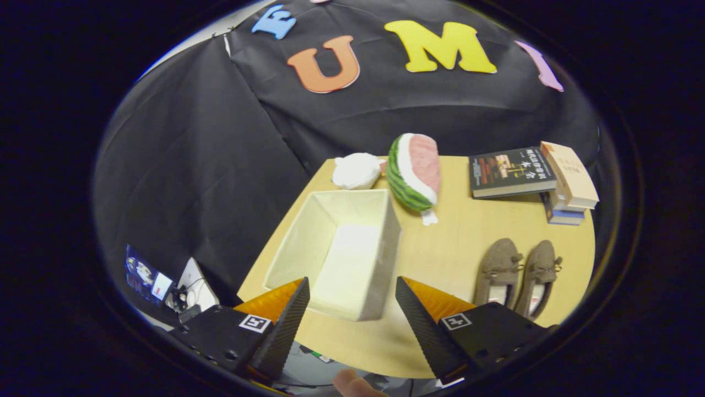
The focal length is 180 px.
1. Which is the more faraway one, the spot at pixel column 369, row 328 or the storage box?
the storage box
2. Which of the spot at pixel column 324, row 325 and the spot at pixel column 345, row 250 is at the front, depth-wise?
the spot at pixel column 324, row 325
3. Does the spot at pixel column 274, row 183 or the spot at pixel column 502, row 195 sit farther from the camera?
the spot at pixel column 274, row 183
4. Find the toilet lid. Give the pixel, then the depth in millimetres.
not found
